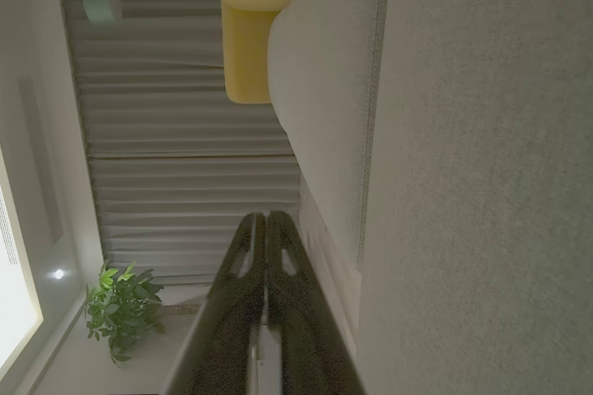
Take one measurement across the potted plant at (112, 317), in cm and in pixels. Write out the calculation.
Real size ≈ 72.5 cm
Endpoints: (90, 335), (155, 284)
Size in the image = √((155 − 90)² + (335 − 284)²) = 83 px
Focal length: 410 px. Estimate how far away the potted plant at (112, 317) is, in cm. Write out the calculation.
Depth = focal length × real size / size in the image = 410 × 72.5 / 83 = 358.1 cm
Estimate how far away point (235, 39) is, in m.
2.670
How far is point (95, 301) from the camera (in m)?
3.532
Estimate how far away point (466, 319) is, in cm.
22.0
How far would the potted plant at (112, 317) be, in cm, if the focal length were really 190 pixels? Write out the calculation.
Depth = focal length × real size / size in the image = 190 × 72.5 / 83 = 166.0 cm
